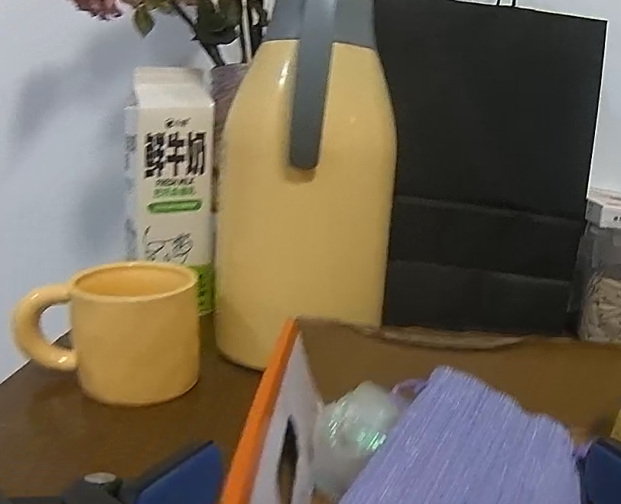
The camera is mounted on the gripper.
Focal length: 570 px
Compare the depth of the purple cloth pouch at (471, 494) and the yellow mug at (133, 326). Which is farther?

yellow mug

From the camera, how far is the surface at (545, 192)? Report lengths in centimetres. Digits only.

51.1

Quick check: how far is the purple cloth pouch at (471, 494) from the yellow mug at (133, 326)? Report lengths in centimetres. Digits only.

23.7

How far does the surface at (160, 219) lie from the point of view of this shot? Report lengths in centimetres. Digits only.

51.2

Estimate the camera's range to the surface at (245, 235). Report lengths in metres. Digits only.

0.420

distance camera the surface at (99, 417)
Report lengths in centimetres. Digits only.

35.2

